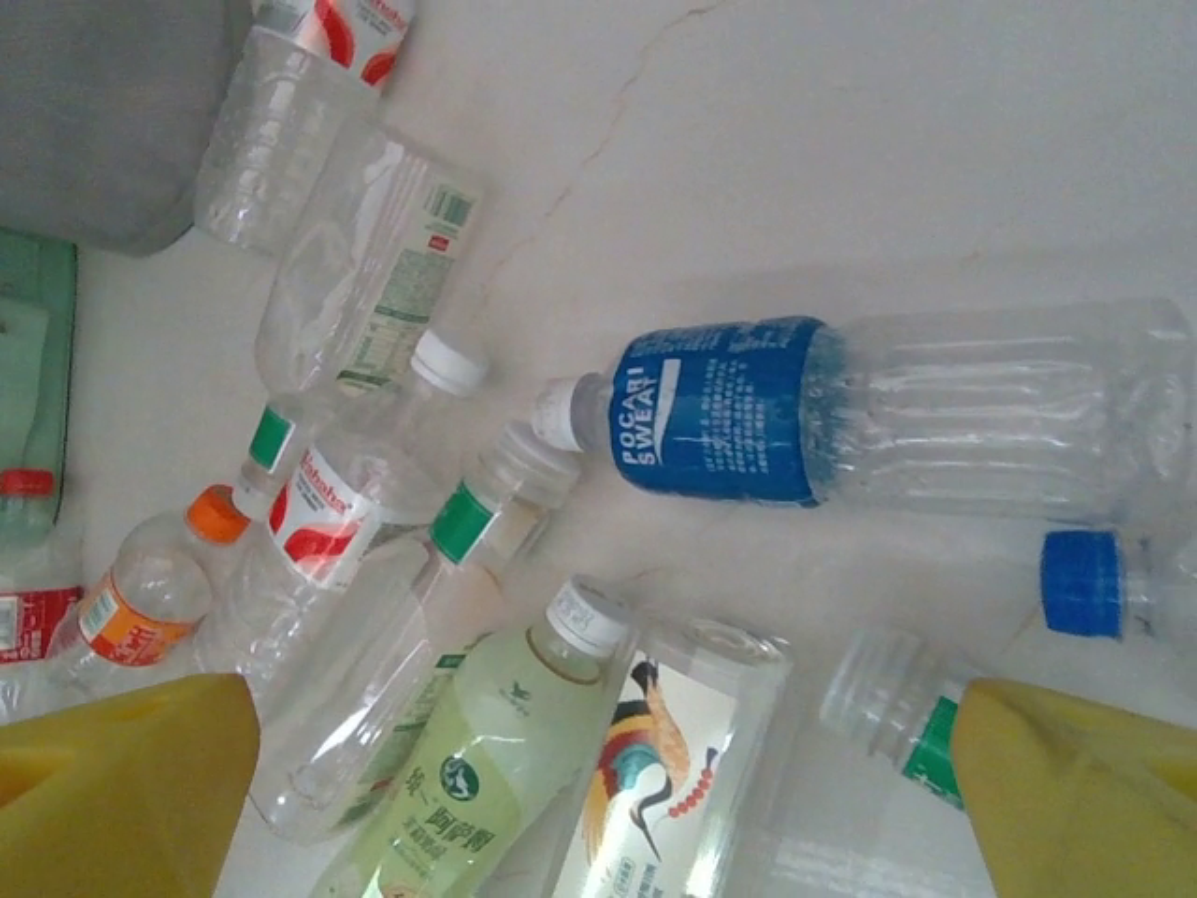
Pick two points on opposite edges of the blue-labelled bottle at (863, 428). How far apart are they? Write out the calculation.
True span ≈ 6.9 cm
Endpoints: (863, 318), (863, 504)
Span in pixels = 504 - 318 = 186 px
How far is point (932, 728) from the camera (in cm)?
21.3
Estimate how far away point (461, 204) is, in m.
0.338
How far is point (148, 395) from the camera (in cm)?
49.9
